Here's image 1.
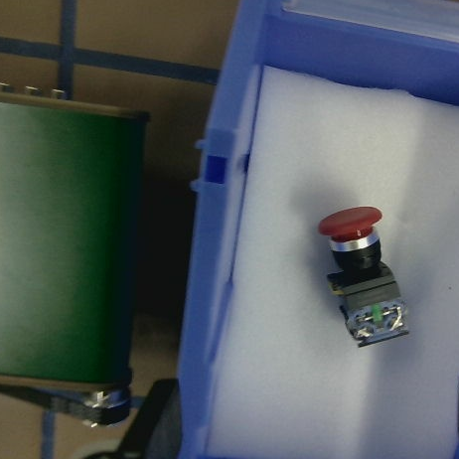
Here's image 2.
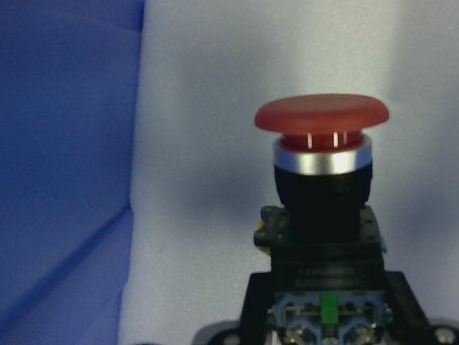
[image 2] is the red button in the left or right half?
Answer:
right
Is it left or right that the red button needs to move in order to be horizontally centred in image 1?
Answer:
left
